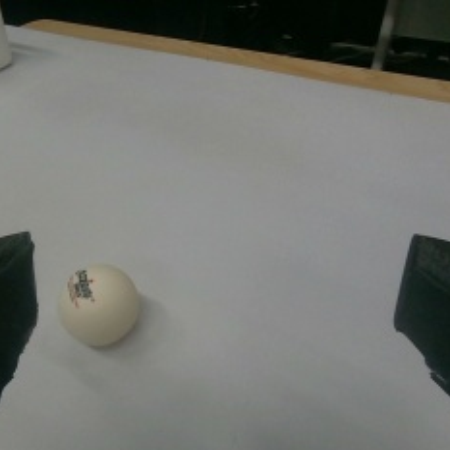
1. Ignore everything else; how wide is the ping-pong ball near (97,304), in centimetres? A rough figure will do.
The ping-pong ball near (97,304): about 4 cm.
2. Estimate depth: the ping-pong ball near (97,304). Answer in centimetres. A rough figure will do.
It's about 19 cm away.
